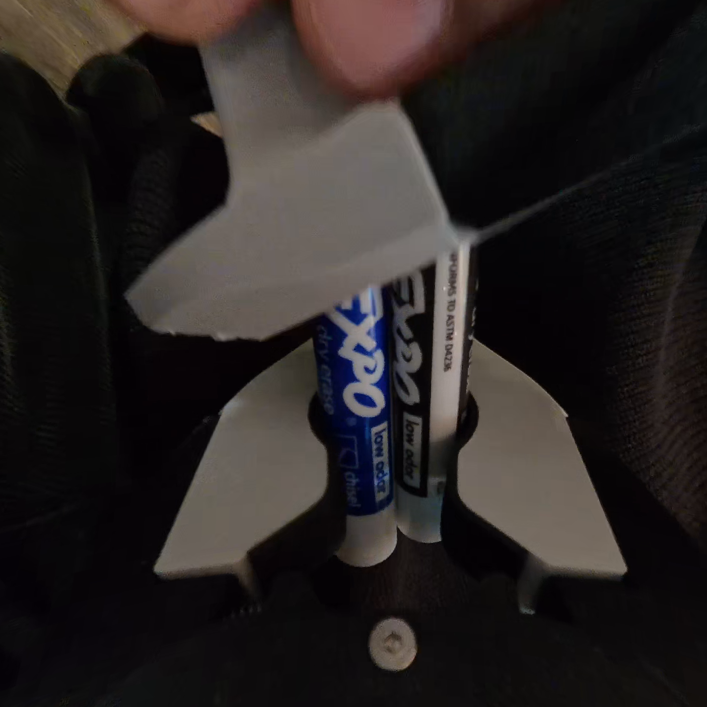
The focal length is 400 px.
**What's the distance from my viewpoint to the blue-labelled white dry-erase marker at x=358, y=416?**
8.2 cm

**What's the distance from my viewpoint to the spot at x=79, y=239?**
17.3 cm

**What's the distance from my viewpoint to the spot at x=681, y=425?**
16.4 cm

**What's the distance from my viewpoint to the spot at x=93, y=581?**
6.4 cm

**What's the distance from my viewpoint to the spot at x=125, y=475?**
14.7 cm

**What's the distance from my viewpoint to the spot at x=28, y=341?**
14.6 cm

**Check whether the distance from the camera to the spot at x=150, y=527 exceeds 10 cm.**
no

